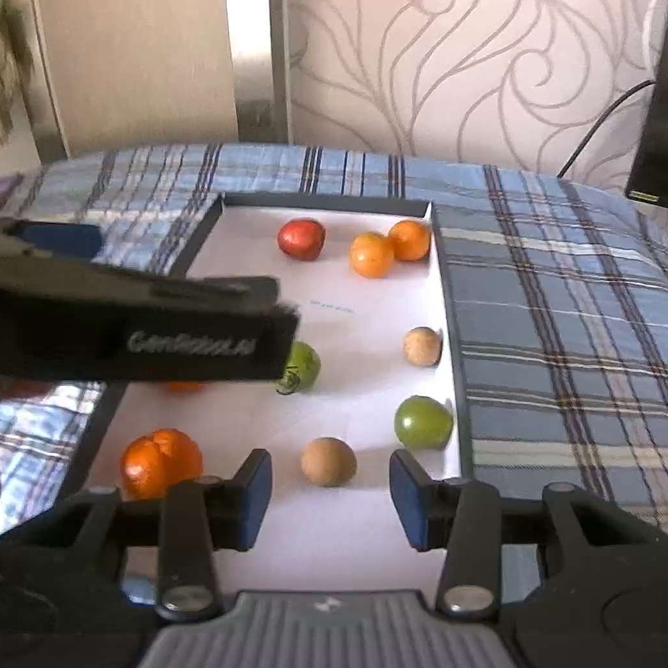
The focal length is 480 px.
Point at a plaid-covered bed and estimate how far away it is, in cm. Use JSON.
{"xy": [580, 308], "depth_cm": 32.8}
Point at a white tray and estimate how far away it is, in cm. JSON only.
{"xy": [322, 540], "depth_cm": 20.8}
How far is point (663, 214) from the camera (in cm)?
58.2
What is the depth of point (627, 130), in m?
0.514
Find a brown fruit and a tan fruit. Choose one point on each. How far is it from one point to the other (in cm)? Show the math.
Brown fruit: pixel (328, 461), depth ~ 21.5 cm
Tan fruit: pixel (421, 346), depth ~ 27.3 cm
Difference across the image ~ 7.5 cm
Depth difference = 27.3 - 21.5 = 5.8 cm
Total distance = sqrt(difference across the image**2 + depth difference**2) = sqrt(7.5**2 + 5.8**2) = 9.5 cm
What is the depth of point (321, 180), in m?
0.454
